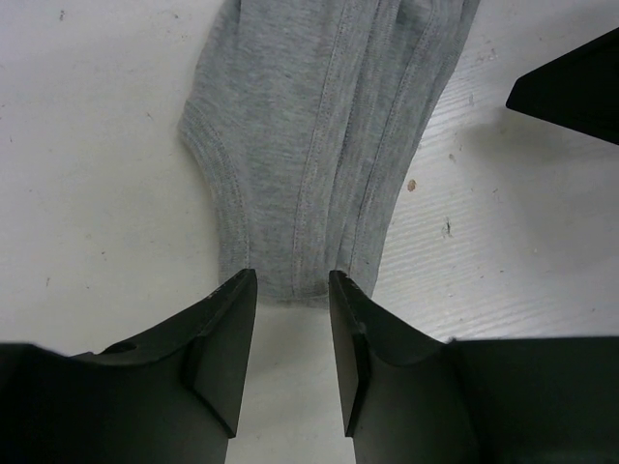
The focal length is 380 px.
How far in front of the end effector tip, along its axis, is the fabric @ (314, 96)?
That'd be 3.3 in.
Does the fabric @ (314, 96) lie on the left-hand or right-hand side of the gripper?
Right, I think.
